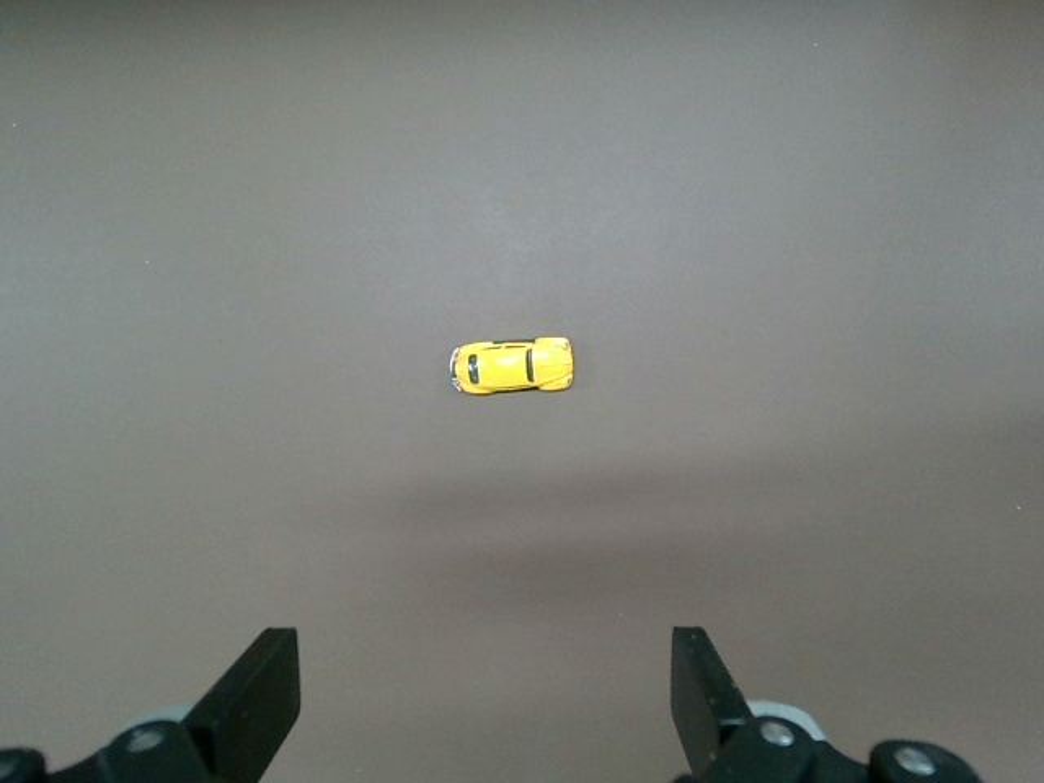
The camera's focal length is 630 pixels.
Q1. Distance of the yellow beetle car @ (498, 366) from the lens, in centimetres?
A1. About 54.7cm.

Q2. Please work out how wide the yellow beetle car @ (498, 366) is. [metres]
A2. About 0.043m.

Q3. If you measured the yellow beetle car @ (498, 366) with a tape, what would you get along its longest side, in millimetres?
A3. About 108mm.

